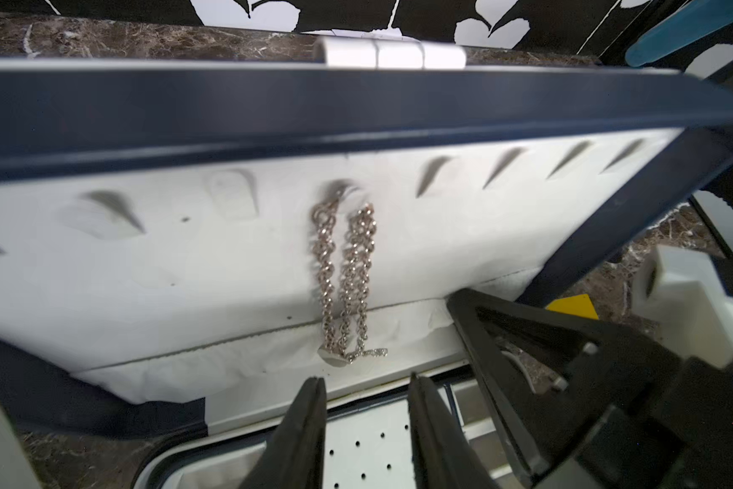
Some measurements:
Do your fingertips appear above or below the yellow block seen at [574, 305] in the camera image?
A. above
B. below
B
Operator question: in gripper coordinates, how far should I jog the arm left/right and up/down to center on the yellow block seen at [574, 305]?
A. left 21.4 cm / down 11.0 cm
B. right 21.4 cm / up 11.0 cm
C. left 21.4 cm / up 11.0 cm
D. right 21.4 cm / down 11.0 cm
D
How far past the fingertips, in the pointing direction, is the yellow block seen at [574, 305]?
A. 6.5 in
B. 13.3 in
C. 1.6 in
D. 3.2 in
A
